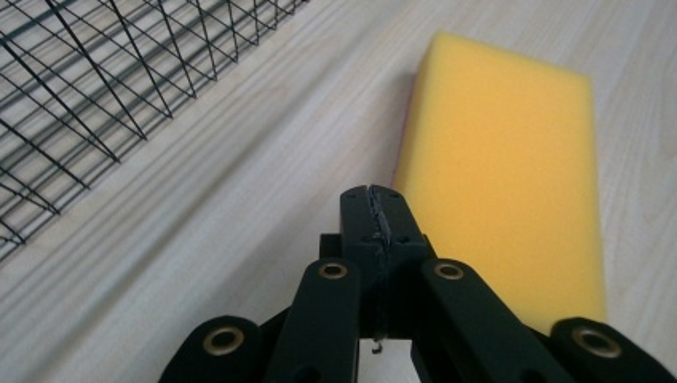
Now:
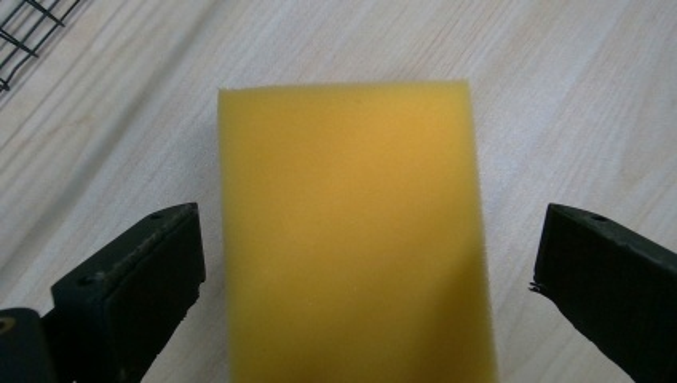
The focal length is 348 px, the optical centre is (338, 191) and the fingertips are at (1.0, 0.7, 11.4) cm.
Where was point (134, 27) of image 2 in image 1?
[315, 36]
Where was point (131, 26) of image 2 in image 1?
[314, 35]
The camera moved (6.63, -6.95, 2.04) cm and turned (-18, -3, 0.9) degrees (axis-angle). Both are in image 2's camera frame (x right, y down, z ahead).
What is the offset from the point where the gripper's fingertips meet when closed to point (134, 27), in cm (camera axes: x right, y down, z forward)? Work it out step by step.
Match in image 1: (315, 36)
Lens distortion: small
Corrected for the turn = (315, 36) rotated by (18, 3, -0.9) degrees = (326, -121)
Parallax in x = 326 - 134 = 192 px
Pixels from centre = 326 - 338 = -12 px
Depth = (focal length * move right - pixels from centre * move ahead) / parallax = (348 * 6.63 - (-12) * 2.04) / 192 = (2307.24 - (-24.48)) / 192 = 2331.72 / 192 = 12.1 cm
Right of the camera = (x - centre x) * depth / focal length = (134 - 338) * 12.1 / 348 = -7.1 cm
Down from the camera = (y - centre y) * depth / focal length = (27 - 191) * 12.1 / 348 = -5.7 cm
Offset = (right, down, depth) - fingertips = (-7.1, -5.7, 12.1) - (1.0, 0.7, 11.4) = (-8.1, -6.4, 0.7) cm
If I closed now, would that point be between the fingertips? no
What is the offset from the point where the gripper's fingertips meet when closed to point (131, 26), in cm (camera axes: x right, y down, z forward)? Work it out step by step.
Match in image 1: (314, 35)
Lens distortion: small
Corrected for the turn = (314, 35) rotated by (18, 3, -0.9) degrees = (325, -123)
Parallax in x = 325 - 131 = 194 px
Pixels from centre = 325 - 338 = -13 px
Depth = (focal length * move right - pixels from centre * move ahead) / parallax = (348 * 6.63 - (-13) * 2.04) / 194 = (2307.24 - (-26.52)) / 194 = 2333.76 / 194 = 12.0 cm
Right of the camera = (x - centre x) * depth / focal length = (131 - 338) * 12.0 / 348 = -7.1 cm
Down from the camera = (y - centre y) * depth / focal length = (26 - 191) * 12.0 / 348 = -5.7 cm
Offset = (right, down, depth) - fingertips = (-7.1, -5.7, 12.0) - (1.0, 0.7, 11.4) = (-8.1, -6.4, 0.6) cm
If I closed now, would that point be between the fingertips? no
